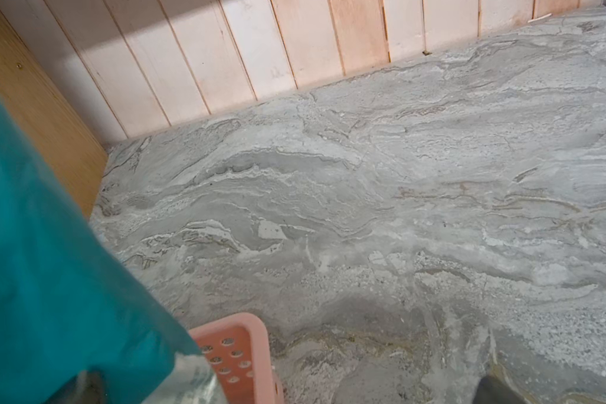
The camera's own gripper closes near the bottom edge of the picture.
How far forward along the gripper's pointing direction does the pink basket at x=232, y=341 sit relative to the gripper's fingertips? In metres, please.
0.128 metres

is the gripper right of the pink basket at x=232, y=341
yes

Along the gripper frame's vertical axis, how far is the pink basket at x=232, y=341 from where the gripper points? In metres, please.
0.127 metres down

